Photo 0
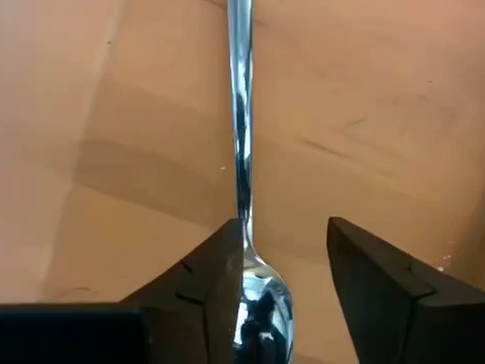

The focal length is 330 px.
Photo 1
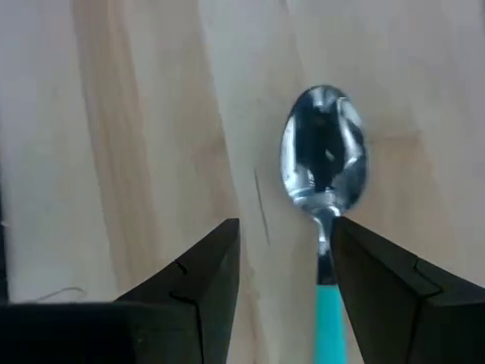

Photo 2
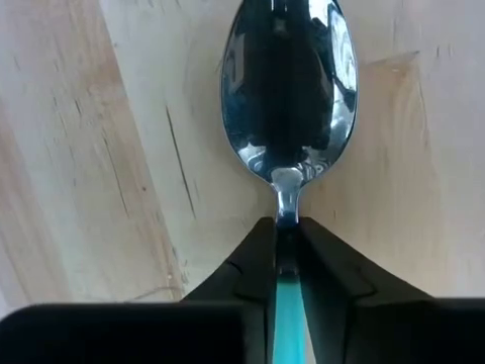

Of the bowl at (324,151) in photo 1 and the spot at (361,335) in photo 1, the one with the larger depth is the bowl at (324,151) in photo 1.
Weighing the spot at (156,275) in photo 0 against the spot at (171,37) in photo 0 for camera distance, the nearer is the spot at (171,37) in photo 0.
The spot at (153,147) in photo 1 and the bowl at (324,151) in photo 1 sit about 9.2 cm from each other.
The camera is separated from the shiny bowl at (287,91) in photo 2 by 8.2 cm.
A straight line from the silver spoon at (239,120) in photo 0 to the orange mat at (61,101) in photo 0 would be 6.6 cm long.
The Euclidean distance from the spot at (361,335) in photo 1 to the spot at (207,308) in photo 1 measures 5.1 cm.
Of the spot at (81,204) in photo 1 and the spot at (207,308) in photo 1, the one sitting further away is the spot at (81,204) in photo 1.
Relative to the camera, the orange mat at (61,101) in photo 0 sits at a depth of 12.5 cm.
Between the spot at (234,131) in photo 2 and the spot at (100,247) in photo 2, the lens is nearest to the spot at (234,131) in photo 2.
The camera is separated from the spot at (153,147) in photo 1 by 17.9 cm.
